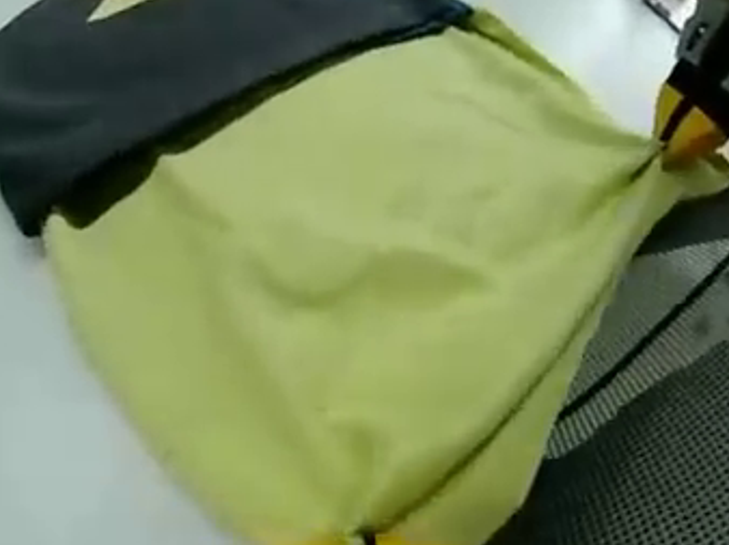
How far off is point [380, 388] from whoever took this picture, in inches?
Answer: Approximately 5.5 inches
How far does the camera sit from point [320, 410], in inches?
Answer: Approximately 5.2 inches
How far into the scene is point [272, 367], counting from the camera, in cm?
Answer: Approximately 13.8 centimetres
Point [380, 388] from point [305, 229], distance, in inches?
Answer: Approximately 2.6 inches
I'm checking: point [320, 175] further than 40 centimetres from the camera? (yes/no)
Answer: No
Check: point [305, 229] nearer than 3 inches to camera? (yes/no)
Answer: No
